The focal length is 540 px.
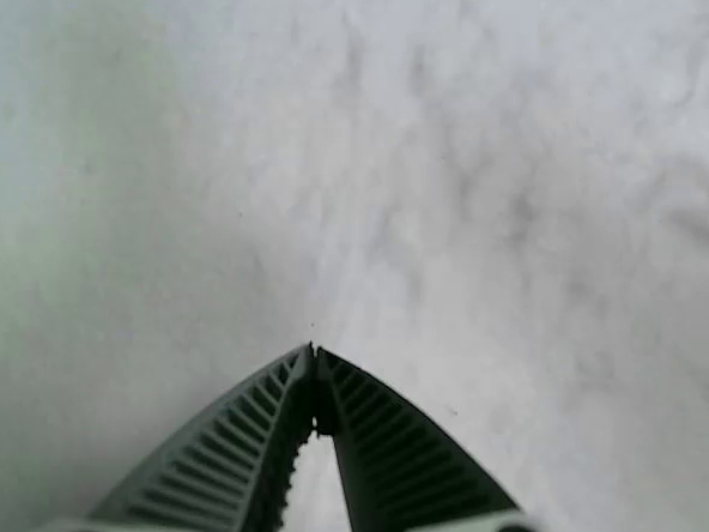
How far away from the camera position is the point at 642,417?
153mm

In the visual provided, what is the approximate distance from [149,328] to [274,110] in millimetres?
82

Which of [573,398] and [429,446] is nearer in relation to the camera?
[429,446]

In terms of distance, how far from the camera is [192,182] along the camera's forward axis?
0.579 ft

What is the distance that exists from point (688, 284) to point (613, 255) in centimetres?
2.1

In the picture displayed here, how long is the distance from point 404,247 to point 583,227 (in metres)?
0.05

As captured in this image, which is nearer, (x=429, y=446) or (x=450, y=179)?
(x=429, y=446)

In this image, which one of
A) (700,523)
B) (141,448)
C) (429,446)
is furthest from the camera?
(141,448)

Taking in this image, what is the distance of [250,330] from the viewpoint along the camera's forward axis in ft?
0.56

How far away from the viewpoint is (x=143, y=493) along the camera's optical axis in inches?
3.27

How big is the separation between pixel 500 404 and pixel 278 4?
14.3 cm

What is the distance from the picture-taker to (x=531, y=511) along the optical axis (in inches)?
6.12

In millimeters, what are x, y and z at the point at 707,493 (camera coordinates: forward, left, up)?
(149, -97, -62)

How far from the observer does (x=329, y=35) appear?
17.3cm

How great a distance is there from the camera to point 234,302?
172 millimetres

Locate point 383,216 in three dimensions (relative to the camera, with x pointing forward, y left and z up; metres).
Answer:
(0.167, -0.009, 0.015)

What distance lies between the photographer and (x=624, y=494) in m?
0.15

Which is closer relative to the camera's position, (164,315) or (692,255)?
(692,255)

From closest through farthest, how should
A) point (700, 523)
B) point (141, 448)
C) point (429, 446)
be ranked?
point (429, 446)
point (700, 523)
point (141, 448)

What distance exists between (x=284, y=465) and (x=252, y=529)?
0.02m

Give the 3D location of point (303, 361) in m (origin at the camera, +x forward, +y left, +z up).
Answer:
(0.121, 0.011, -0.021)

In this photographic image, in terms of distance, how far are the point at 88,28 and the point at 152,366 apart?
118 millimetres

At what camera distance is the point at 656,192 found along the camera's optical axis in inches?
6.15
